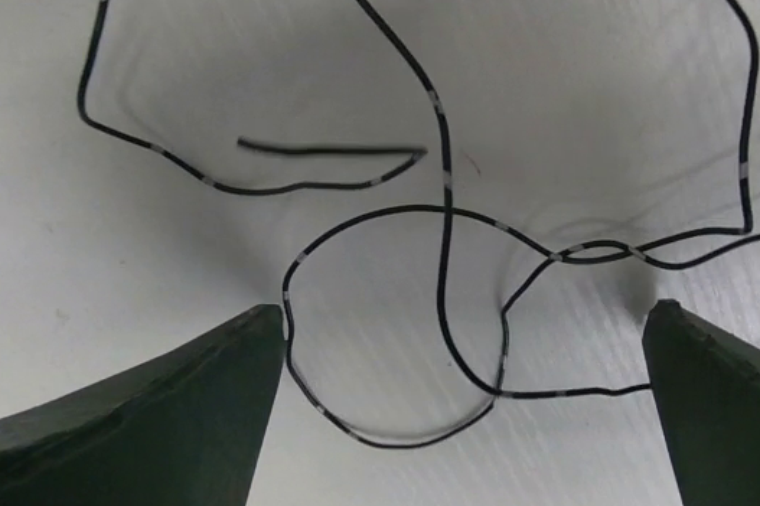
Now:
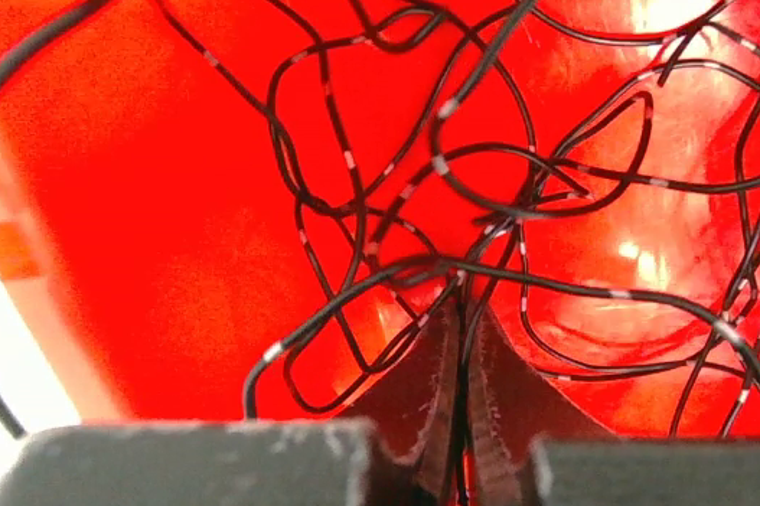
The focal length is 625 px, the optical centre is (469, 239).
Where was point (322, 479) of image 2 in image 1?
on the gripper
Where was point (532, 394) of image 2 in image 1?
on the gripper
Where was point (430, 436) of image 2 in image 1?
on the gripper
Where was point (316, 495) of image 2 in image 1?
on the gripper
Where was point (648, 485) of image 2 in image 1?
on the gripper
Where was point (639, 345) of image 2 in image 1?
out of view
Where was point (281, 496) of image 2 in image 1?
on the gripper
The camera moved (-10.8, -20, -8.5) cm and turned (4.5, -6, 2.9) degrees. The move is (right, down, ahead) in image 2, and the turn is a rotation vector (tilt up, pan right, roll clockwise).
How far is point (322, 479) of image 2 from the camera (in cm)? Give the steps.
In image 1: it moves with the camera, so can't triangulate
Depth: about 3.1 cm
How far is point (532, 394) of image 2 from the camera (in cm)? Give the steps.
In image 1: it moves with the camera, so can't triangulate
Depth: about 8.8 cm
